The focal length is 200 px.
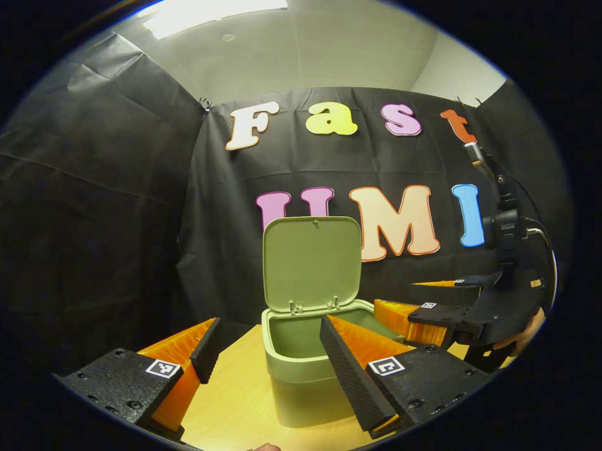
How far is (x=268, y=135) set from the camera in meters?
0.81

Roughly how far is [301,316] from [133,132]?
769 mm

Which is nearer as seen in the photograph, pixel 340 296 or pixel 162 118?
pixel 340 296

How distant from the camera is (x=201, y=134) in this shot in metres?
0.84

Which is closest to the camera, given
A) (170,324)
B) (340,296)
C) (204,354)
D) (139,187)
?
(204,354)

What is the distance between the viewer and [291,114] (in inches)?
31.61

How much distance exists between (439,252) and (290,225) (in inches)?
25.56

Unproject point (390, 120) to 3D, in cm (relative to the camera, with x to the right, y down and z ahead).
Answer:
(42.9, -53.8, 73.6)

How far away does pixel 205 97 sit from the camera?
2.755 ft

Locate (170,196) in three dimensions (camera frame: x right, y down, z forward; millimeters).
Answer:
(-520, -138, 674)

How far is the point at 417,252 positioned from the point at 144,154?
105.9 cm

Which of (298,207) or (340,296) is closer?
(340,296)

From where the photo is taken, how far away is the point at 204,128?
85.4 centimetres

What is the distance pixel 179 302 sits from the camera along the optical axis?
71.4cm

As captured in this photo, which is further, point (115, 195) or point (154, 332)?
point (154, 332)

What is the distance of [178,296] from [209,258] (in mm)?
252

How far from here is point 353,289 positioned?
1.245 ft

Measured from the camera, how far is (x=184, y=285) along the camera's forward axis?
73.7 cm

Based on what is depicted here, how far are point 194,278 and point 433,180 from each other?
3.673 feet

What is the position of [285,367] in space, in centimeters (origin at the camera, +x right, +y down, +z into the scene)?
(-1.0, 18.0, 17.1)

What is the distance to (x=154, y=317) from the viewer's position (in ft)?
1.76

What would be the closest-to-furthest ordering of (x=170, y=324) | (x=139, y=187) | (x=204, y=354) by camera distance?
(x=204, y=354), (x=139, y=187), (x=170, y=324)

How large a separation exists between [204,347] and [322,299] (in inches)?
11.91
